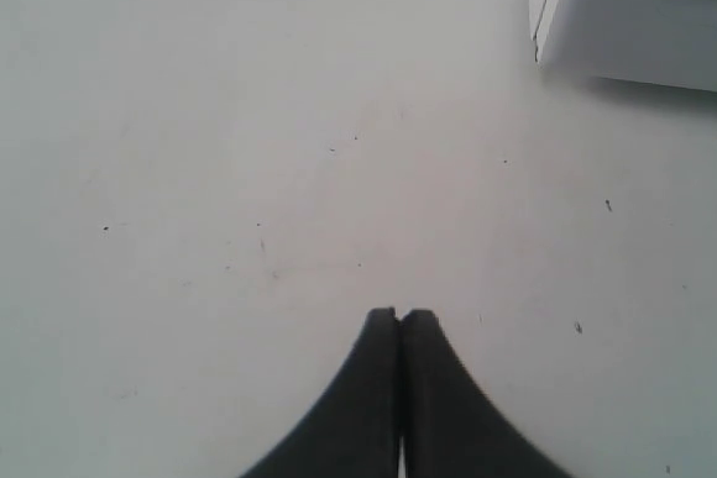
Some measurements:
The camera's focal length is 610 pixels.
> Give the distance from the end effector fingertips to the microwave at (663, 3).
Something like 270 mm.
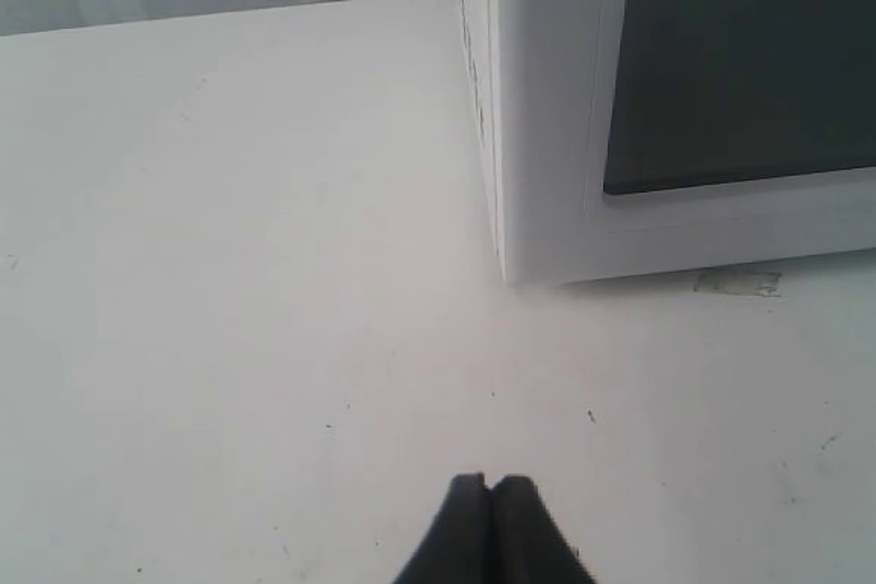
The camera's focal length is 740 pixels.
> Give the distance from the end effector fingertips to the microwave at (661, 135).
Something like 294 mm.
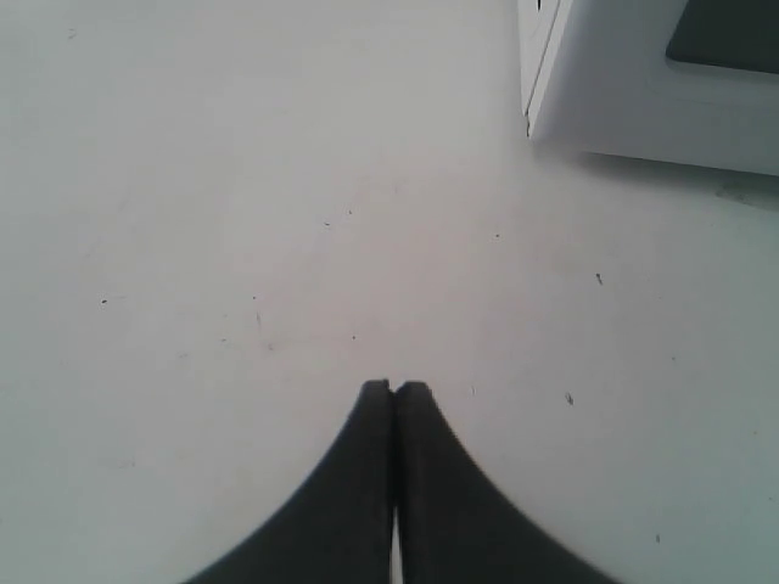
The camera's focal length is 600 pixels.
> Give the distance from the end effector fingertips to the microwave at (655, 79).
Something like 271 mm.
